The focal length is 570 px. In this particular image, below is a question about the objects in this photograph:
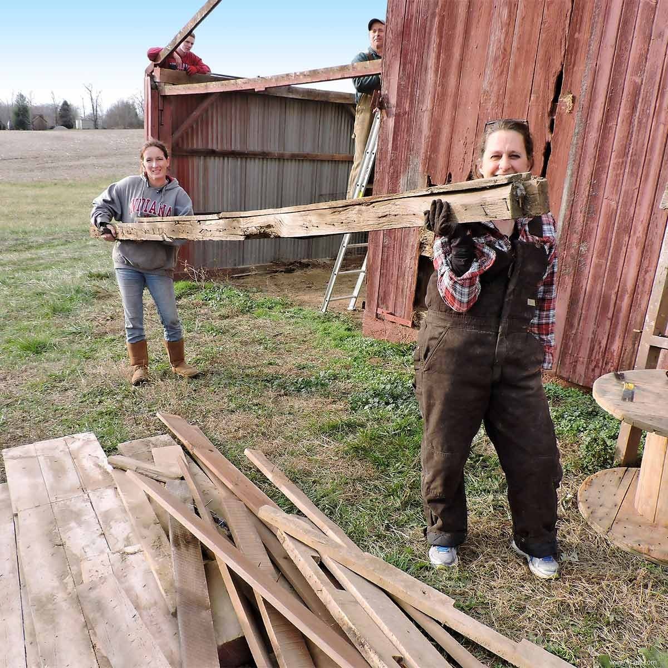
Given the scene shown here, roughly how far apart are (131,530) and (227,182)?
8114 millimetres

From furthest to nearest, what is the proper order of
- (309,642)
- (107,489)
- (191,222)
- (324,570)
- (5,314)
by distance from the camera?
1. (5,314)
2. (191,222)
3. (107,489)
4. (324,570)
5. (309,642)

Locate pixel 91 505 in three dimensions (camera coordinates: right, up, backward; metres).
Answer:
(-1.39, -0.98, -3.26)

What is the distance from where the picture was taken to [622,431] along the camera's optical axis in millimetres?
3863

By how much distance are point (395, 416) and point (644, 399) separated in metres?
1.98

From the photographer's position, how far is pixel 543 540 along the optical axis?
2.86 m

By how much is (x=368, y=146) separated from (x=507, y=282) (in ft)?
19.0

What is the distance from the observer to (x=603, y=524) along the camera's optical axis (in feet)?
10.7

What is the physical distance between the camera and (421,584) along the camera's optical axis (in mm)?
2498

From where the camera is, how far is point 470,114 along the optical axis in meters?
5.48

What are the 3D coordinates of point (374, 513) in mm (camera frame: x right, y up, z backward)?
(241, -1074, -3406)

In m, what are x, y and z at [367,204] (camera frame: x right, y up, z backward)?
(0.16, 0.62, -2.71)

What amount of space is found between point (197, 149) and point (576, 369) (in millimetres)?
7164

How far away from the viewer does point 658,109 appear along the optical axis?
4.30 meters

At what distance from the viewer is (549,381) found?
5250 millimetres

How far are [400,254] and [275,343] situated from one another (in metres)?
1.76

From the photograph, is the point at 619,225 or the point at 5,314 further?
the point at 5,314

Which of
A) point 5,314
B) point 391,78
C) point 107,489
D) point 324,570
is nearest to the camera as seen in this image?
point 324,570

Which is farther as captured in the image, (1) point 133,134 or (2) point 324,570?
(1) point 133,134

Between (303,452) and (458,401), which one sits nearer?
(458,401)

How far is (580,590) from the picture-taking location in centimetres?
279

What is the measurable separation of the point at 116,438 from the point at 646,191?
14.7 feet

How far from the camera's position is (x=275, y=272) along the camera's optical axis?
1096 cm
